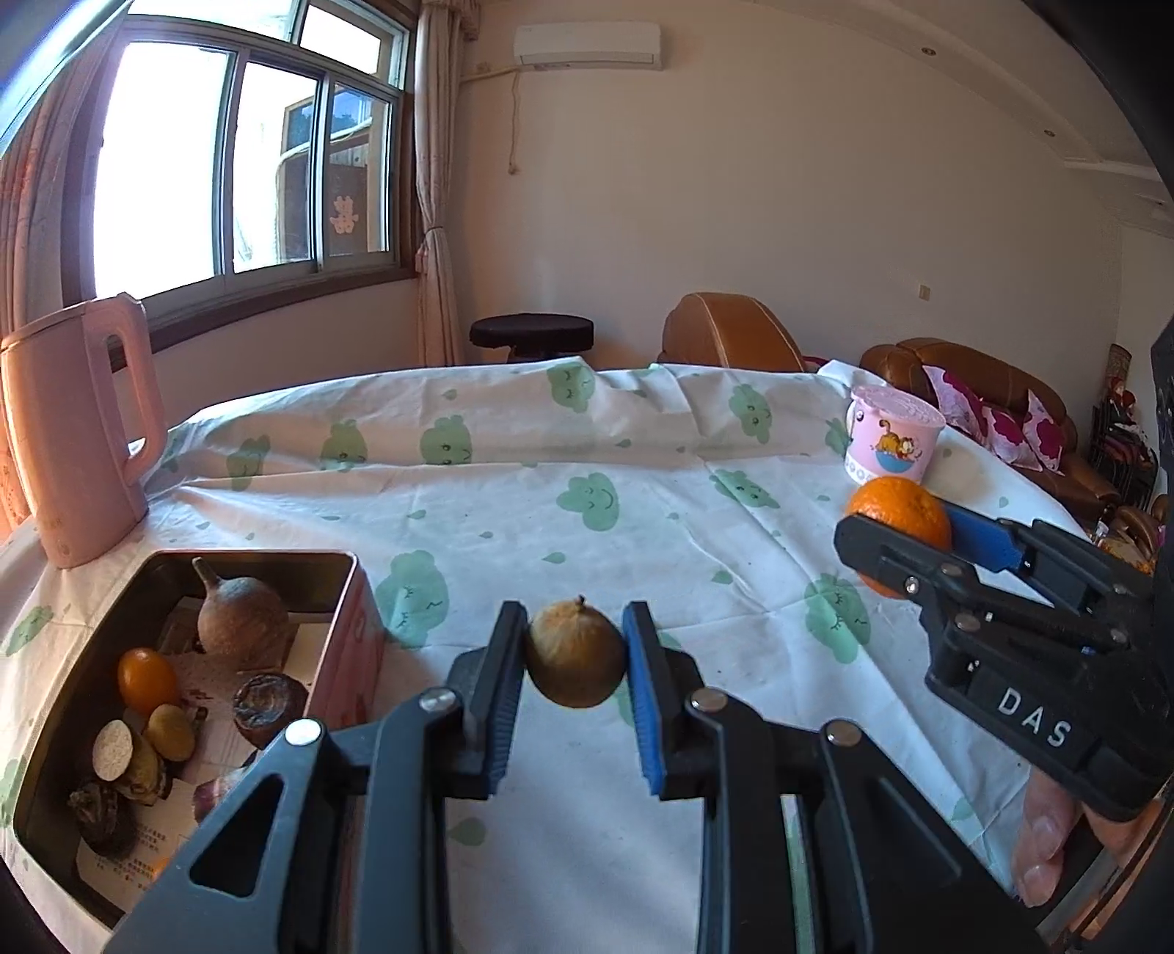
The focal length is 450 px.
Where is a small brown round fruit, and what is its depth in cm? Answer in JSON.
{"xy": [577, 657], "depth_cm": 10.1}
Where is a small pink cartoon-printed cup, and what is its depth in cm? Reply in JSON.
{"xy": [894, 428], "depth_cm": 31.8}
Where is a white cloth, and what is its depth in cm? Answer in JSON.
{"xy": [572, 859], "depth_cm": 11.9}
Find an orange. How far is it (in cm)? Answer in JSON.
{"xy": [894, 501], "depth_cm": 12.4}
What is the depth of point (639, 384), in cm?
40.9
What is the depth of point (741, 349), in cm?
120.4
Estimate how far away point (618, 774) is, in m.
0.150
